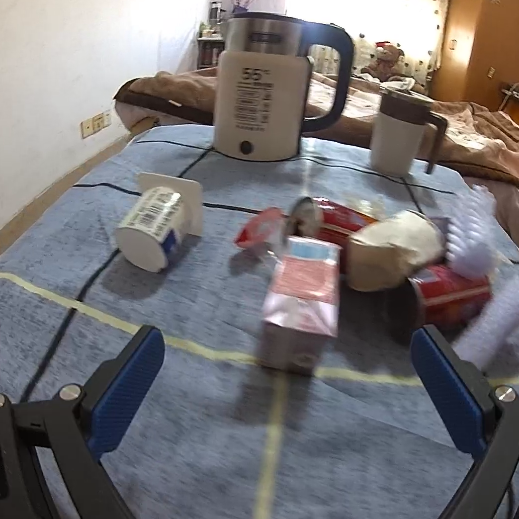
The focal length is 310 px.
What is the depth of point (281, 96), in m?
0.387
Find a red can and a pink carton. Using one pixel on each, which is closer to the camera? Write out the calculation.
Red can: at (440, 299), depth ≈ 18.4 cm
Pink carton: at (302, 299), depth ≈ 15.8 cm
Compare the depths: 15.8 < 18.4
Closer to the camera: pink carton
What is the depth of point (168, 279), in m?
0.225
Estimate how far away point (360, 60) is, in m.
2.471
